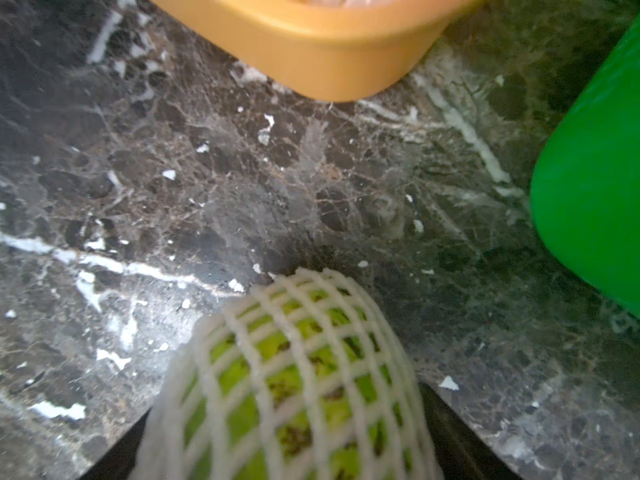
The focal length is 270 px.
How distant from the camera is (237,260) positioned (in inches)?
4.98

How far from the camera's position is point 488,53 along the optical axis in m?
0.122

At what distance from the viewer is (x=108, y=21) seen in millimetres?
119

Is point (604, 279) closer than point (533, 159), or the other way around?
point (604, 279)

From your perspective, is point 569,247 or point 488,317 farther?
point 488,317

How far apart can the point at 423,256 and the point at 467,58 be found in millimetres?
80

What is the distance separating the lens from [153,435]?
66mm

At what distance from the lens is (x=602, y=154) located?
84 millimetres

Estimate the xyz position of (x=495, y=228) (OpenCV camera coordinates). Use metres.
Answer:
(0.076, -0.004, 0.126)

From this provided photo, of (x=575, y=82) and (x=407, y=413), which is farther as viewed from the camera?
(x=575, y=82)

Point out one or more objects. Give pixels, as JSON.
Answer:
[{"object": "custard apple", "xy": [287, 373]}]

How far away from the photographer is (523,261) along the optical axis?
0.127 meters

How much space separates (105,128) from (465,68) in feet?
0.546

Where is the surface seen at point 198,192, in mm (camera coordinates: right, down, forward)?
(-59, -21, 124)

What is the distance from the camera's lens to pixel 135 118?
12.2 centimetres

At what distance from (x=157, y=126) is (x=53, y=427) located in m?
0.162

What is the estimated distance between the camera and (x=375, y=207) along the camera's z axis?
0.412ft

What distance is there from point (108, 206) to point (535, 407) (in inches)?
8.70
